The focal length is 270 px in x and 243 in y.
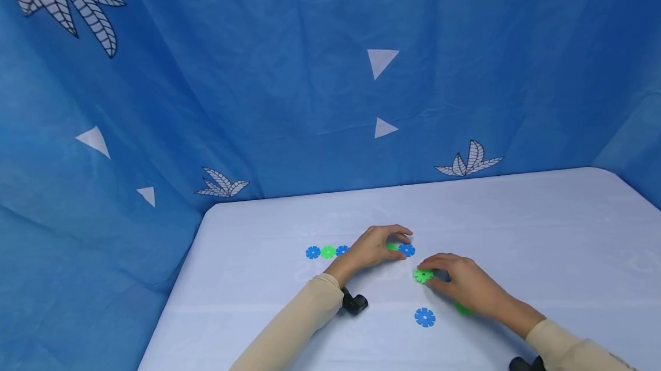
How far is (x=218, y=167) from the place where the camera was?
636 mm

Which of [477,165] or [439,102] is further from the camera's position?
[477,165]

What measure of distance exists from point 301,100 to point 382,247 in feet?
1.099

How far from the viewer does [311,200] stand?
70.2 cm

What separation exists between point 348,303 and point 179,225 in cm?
41.5

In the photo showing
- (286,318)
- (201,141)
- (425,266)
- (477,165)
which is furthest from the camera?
(477,165)

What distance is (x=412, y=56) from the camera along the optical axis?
1.429 ft

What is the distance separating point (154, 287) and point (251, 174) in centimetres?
32.4

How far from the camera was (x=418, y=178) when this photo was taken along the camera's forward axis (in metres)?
0.672

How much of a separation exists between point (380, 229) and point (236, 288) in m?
0.324

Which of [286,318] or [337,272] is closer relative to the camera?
[286,318]

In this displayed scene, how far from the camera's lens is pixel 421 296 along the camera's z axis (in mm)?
479

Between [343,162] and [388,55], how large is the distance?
10.42 inches

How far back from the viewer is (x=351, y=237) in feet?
1.946

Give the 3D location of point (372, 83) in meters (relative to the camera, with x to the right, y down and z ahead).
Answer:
(0.073, -0.197, 0.464)

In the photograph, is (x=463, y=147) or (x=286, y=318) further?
(x=463, y=147)

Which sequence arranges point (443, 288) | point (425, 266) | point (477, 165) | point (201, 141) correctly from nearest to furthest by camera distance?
point (443, 288)
point (425, 266)
point (201, 141)
point (477, 165)

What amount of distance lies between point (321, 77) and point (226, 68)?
0.151m

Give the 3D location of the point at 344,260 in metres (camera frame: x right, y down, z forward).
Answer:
(0.024, 0.145, 0.464)

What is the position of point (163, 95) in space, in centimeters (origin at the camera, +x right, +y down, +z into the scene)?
(-31.4, -18.8, 49.6)

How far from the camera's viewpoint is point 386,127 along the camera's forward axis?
543 millimetres

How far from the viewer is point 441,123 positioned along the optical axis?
545mm

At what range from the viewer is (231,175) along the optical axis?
2.151 feet
